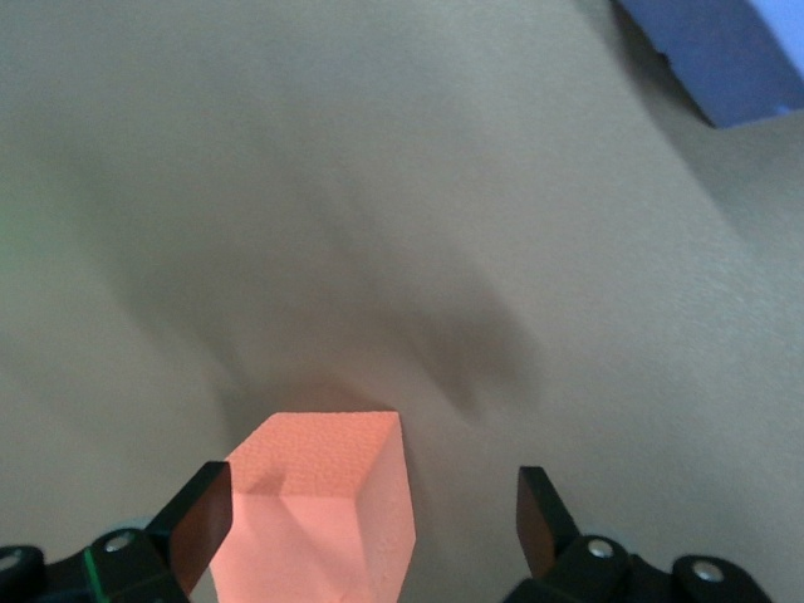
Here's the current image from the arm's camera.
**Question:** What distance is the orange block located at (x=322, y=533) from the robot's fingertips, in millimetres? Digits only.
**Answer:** 22

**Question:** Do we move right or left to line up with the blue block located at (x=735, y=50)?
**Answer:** right

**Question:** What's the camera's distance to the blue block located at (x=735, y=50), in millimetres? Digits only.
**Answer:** 113

